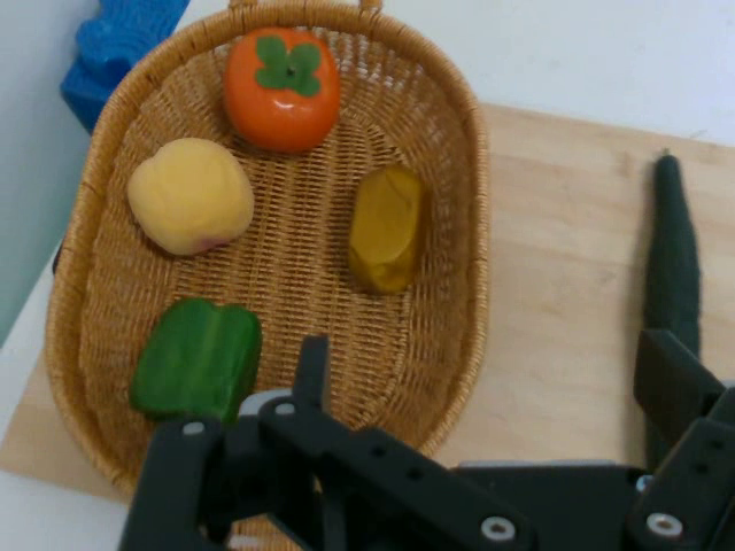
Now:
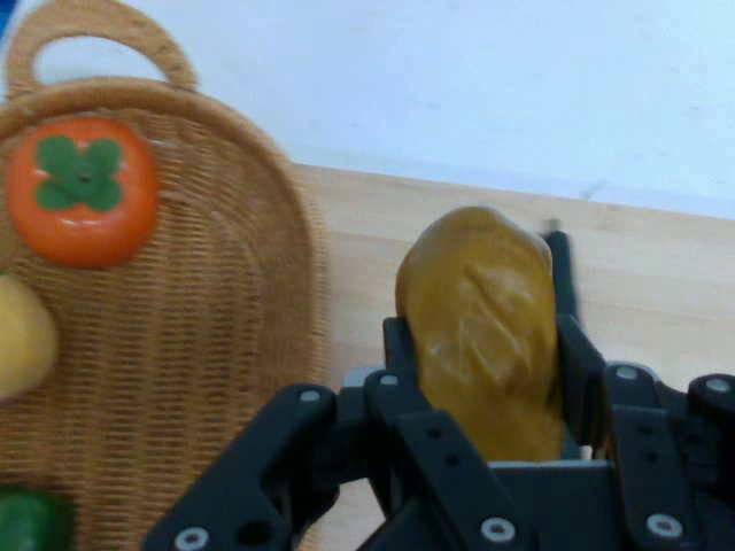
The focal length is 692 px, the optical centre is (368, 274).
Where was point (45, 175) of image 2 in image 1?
[262, 63]
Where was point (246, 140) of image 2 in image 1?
[420, 51]
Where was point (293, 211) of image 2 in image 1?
[457, 107]
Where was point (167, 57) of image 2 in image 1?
out of view
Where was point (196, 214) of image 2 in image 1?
[359, 125]
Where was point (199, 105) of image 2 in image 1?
[384, 22]
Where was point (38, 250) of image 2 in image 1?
[248, 128]
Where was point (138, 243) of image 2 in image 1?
[323, 133]
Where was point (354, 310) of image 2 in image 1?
[491, 207]
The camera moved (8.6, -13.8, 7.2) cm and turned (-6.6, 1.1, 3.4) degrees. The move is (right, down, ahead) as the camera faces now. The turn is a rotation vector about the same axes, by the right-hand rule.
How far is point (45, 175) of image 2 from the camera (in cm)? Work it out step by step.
Match in image 1: (262, 63)
Lens distortion: small
Without the rotation = (262, 63) rotated by (6.6, -1.1, -3.4) degrees = (228, -21)
Shift in y = -21 - 175 = -196 px
Pixels from centre = -21 - 274 = -295 px
Depth = (focal length × move down - pixels from centre × move ahead) / shift = (692 × (-13.8) - (-295) × 7.2) / (-196) = (-9549.6 - (-2124)) / (-196) = -7425.6 / (-196) = 37.9 cm
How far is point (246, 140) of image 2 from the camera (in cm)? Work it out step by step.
Match in image 1: (420, 51)
Lens distortion: small
Without the rotation = (420, 51) rotated by (6.6, -1.1, -3.4) degrees = (392, -43)
Shift in y = -43 - 140 = -183 px
Pixels from centre = -43 - 274 = -317 px
Depth = (focal length × move down - pixels from centre × move ahead) / shift = (692 × (-13.8) - (-317) × 7.2) / (-183) = (-9549.6 - (-2282.4)) / (-183) = -7267.2 / (-183) = 39.7 cm
